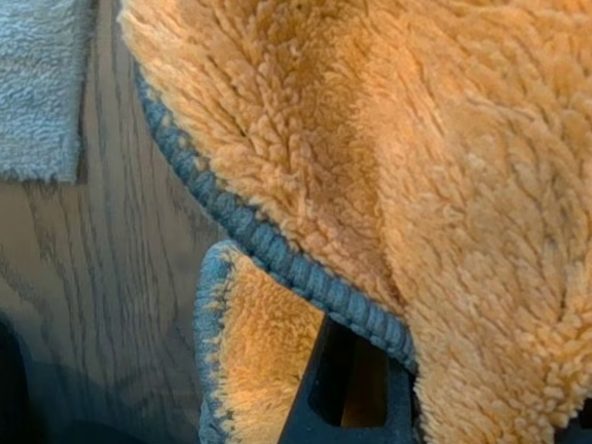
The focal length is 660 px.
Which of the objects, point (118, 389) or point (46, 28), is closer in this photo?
point (46, 28)

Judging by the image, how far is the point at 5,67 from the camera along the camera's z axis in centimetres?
42.6

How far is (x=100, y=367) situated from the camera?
0.548 m

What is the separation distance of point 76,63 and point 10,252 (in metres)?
0.161

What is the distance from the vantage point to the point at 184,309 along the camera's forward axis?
511 millimetres

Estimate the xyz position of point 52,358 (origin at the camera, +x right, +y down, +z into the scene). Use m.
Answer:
(-0.189, 0.107, 0.552)

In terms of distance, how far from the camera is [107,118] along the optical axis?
462 mm

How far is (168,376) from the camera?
0.540 m

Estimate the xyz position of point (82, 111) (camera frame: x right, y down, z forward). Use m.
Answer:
(-0.138, -0.073, 0.463)

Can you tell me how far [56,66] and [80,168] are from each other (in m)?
0.075

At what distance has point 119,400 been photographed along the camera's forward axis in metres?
0.558

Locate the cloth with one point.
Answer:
[459,99]

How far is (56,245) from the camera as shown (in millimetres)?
509

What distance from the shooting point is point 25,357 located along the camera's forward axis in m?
0.556

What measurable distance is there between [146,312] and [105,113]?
15.2 cm

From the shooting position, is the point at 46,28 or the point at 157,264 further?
the point at 157,264

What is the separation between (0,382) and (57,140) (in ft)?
0.660
